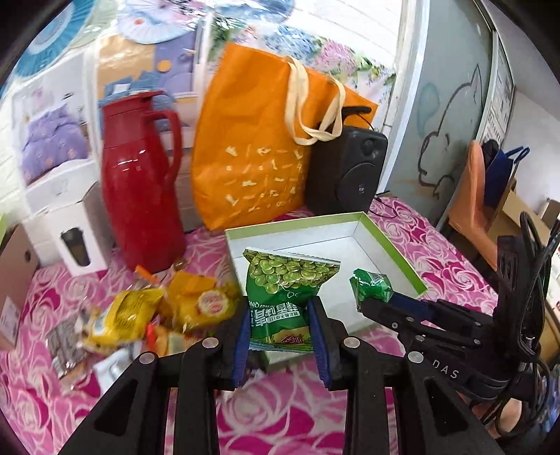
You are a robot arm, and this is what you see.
- estimated 3D distance, point <204, 100> to point <173, 258> (centimetres): 26.7
- estimated 3D distance, point <324, 367> to point <323, 167> (centimetres): 40.4
- estimated 3D distance, point <266, 185> to point <385, 315> (centimetres): 31.5
- camera-to-point <323, 167> distance (centimetres): 41.2
